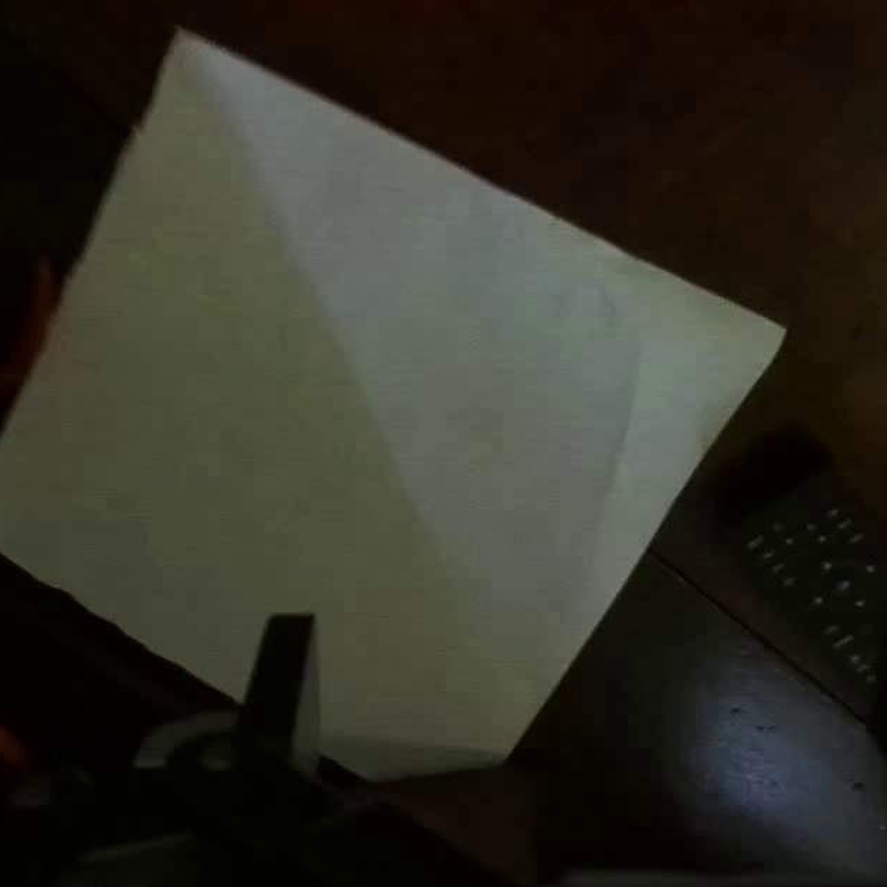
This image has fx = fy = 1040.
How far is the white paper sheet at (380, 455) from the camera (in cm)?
44.4
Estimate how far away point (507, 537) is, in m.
0.461
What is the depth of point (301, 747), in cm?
13.2
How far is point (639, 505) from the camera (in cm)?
44.7
